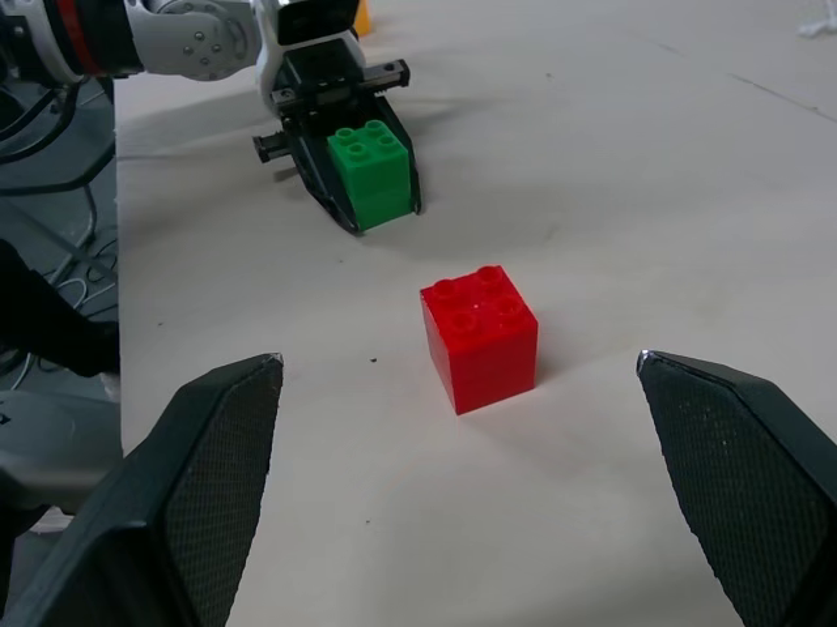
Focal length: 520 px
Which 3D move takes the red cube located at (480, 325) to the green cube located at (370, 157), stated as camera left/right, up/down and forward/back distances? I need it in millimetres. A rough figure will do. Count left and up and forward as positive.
[40, 76, 79]
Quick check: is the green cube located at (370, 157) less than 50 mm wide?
Yes.
